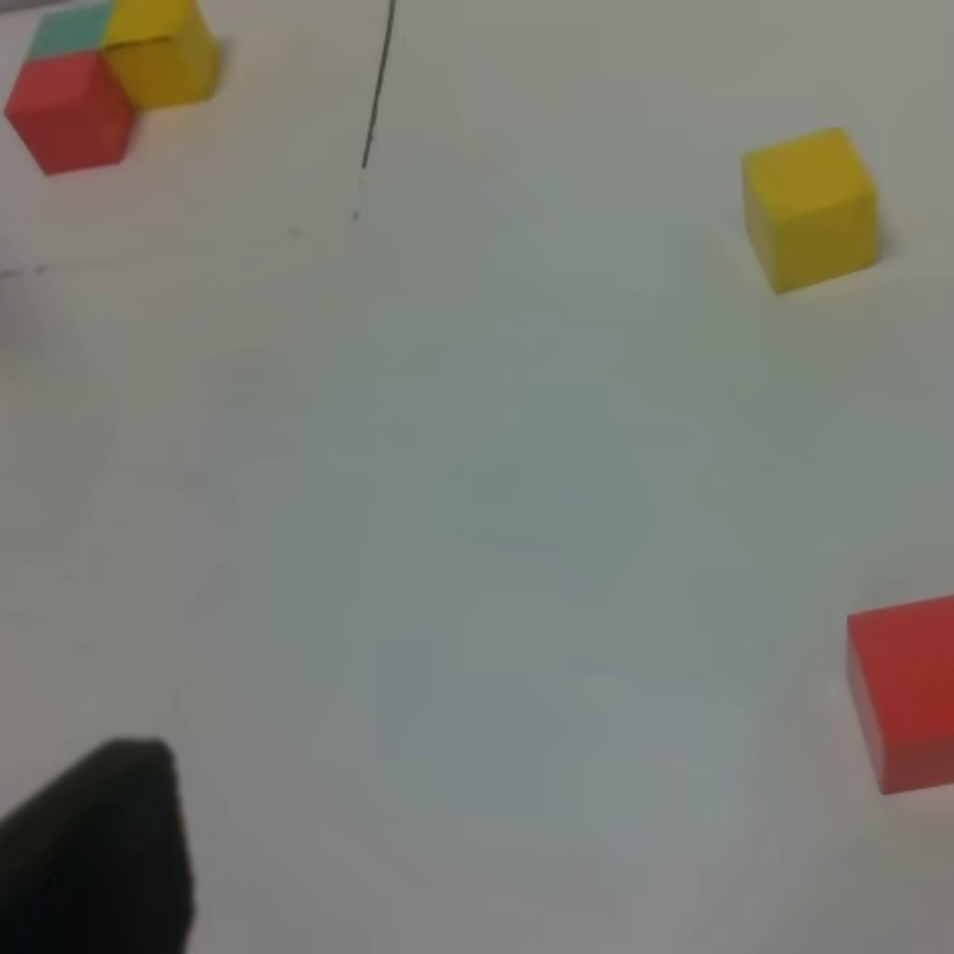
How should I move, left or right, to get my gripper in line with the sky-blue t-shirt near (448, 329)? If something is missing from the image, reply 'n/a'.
n/a
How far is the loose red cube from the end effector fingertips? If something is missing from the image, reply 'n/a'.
approx 211 millimetres
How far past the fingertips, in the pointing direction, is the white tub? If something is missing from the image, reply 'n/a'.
n/a
